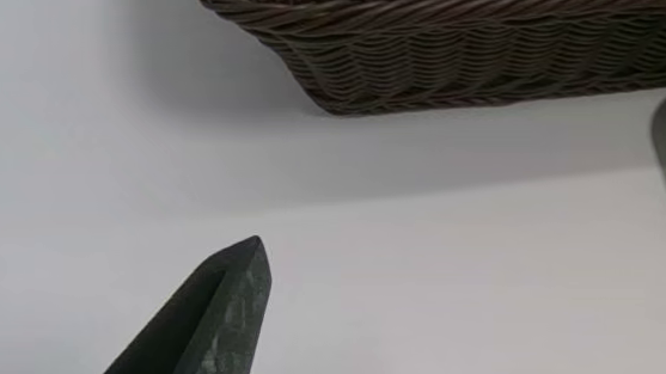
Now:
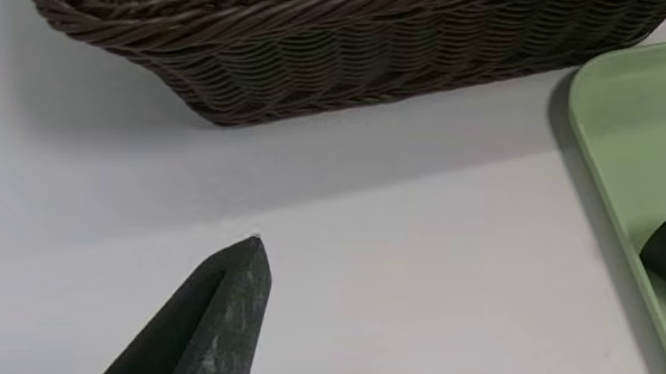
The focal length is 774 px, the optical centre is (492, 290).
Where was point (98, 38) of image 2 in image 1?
[246, 20]
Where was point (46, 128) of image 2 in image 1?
[167, 102]
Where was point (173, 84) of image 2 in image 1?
[297, 70]
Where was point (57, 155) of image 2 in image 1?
[176, 129]
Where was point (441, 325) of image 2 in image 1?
[536, 328]
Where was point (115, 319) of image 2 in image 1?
hidden
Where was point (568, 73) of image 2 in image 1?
out of view
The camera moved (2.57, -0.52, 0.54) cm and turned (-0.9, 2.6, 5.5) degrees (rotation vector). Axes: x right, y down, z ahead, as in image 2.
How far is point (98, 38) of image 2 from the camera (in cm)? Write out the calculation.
Match in image 1: (246, 20)
Lens distortion: small
Corrected for the turn = (246, 20) rotated by (0.9, -2.6, -5.5) degrees = (179, 29)
Disparity in x = 179 - 98 = 81 px
Pixels from centre = 179 - 492 = -313 px
Depth = (focal length × move right - pixels from centre × move ahead) / disparity = (774 × 2.57 - (-313) × 0.54) / 81 = (1989.18 - (-169.02)) / 81 = 2158.2 / 81 = 26.6 cm
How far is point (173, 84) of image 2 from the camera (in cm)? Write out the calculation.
Match in image 1: (297, 70)
Lens distortion: small
Corrected for the turn = (297, 70) rotated by (0.9, -2.6, -5.5) degrees = (237, 76)
Disparity in x = 237 - 173 = 64 px
Pixels from centre = 237 - 492 = -255 px
Depth = (focal length × move right - pixels from centre × move ahead) / disparity = (774 × 2.57 - (-255) × 0.54) / 64 = (1989.18 - (-137.7)) / 64 = 2126.88 / 64 = 33.2 cm
